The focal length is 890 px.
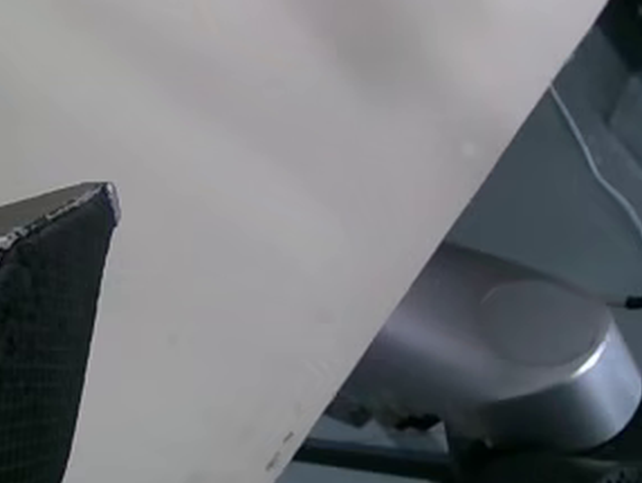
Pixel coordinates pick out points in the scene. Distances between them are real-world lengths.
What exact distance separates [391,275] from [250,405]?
5.2 cm

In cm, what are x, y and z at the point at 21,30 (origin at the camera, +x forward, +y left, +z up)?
(16.5, 5.7, 4.0)

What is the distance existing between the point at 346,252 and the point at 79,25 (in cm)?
7.6

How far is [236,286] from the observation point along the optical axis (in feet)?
0.583

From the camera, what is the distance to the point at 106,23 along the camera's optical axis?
178 millimetres

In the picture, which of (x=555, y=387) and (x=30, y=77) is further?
(x=555, y=387)

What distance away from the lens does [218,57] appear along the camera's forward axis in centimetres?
19.5

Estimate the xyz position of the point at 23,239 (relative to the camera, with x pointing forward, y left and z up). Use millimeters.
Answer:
(78, 26, 0)

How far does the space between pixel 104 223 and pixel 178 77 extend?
0.092 m

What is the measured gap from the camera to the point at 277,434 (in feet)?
0.569

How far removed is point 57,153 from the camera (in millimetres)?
161

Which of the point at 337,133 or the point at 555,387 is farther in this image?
the point at 555,387

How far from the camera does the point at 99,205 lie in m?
0.098

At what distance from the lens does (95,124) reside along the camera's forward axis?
168 millimetres

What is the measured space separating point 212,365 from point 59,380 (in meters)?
0.082

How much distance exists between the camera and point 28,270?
0.256 ft

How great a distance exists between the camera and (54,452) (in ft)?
0.286

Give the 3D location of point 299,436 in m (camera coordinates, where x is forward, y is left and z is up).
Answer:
(0.177, 0.004, -0.038)

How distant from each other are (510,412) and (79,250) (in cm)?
34.4

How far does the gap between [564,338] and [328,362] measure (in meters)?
0.258
